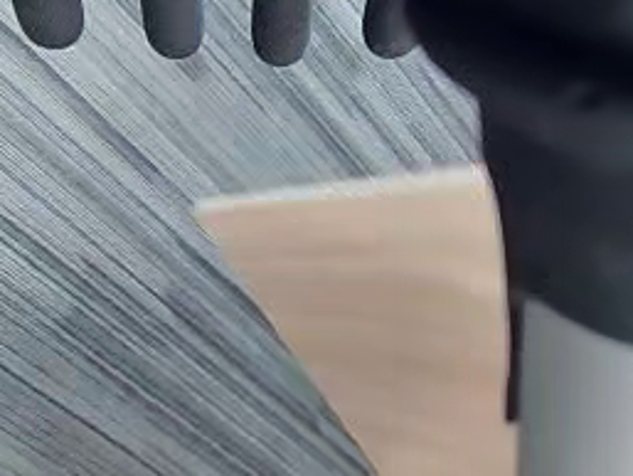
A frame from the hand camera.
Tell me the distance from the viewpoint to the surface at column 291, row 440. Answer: 80.9cm
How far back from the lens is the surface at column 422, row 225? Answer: 48.6cm
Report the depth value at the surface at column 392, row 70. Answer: 93.6cm
